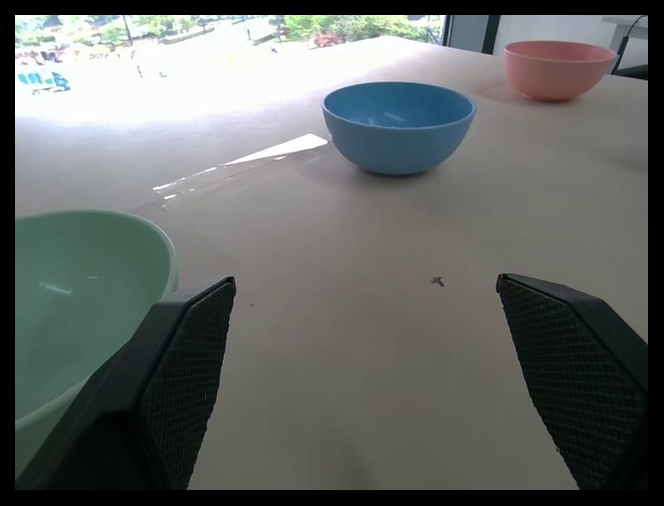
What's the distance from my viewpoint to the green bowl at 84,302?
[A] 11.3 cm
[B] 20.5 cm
B
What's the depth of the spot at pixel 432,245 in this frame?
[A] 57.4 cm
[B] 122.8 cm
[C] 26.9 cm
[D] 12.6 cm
C
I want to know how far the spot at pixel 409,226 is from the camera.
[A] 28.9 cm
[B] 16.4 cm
A
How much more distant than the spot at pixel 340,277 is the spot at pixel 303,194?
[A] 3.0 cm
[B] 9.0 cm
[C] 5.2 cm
B
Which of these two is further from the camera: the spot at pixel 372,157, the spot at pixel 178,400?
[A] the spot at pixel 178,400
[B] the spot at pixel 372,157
B
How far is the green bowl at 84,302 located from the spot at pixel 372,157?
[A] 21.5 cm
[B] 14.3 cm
A
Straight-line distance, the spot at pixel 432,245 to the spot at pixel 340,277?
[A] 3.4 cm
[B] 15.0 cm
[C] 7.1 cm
C
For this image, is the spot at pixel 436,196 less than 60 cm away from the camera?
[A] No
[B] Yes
B
